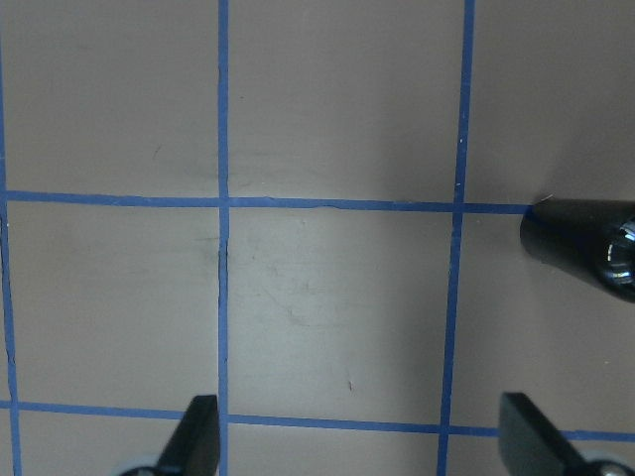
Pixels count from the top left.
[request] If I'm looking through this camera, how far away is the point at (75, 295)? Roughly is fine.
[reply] About 0.50 m from the camera.
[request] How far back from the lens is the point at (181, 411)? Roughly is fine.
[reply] The point at (181, 411) sits about 0.51 m away.
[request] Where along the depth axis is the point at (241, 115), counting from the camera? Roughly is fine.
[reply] Its depth is about 0.47 m.
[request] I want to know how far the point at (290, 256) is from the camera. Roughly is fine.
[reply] 0.48 m from the camera.
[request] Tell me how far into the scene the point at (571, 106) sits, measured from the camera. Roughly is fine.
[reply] It's about 0.45 m away.
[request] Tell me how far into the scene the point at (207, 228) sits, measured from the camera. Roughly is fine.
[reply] That's 0.48 m.
